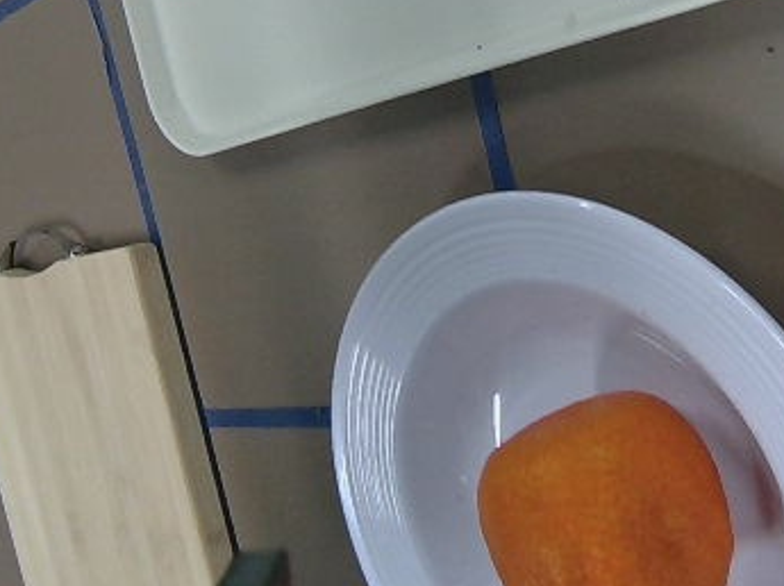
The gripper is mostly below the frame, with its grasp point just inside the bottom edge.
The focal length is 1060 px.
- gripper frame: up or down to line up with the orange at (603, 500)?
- Down.
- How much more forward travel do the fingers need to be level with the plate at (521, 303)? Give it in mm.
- 185 mm.
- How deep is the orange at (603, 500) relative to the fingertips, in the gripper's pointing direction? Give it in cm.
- 12.2 cm.
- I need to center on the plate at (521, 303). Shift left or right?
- Left.
